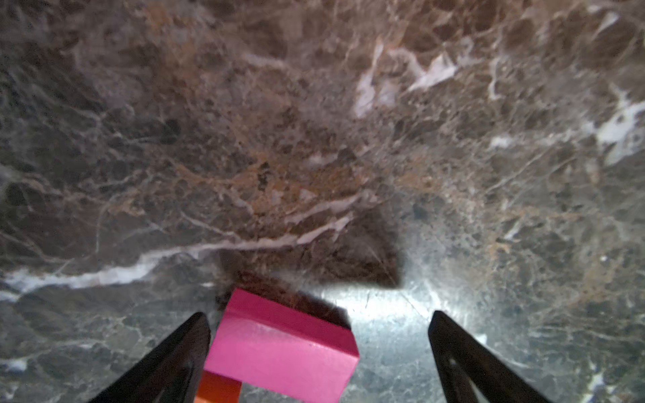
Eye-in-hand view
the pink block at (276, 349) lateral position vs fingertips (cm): left: 1.6
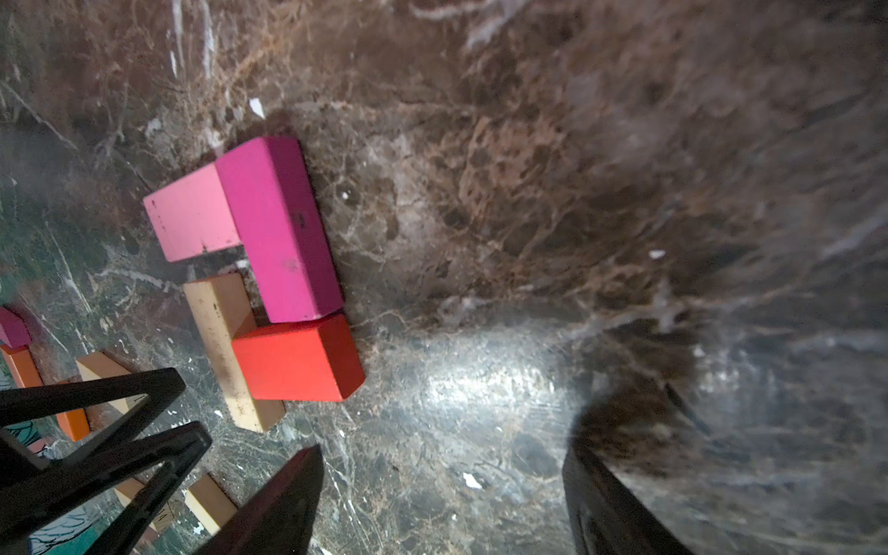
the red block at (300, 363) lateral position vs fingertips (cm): left: 5.7
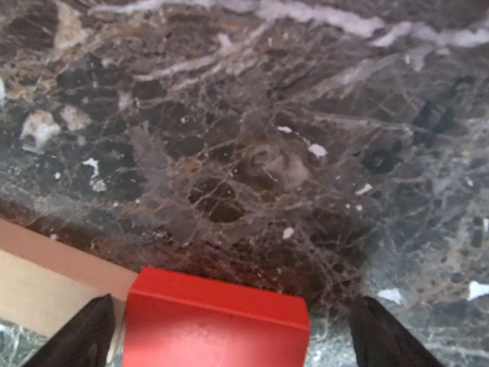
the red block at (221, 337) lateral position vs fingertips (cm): left: 0.3
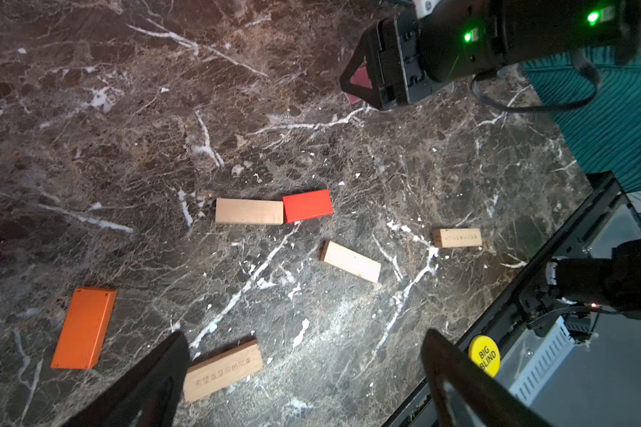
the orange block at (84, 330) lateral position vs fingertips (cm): left: 19.1
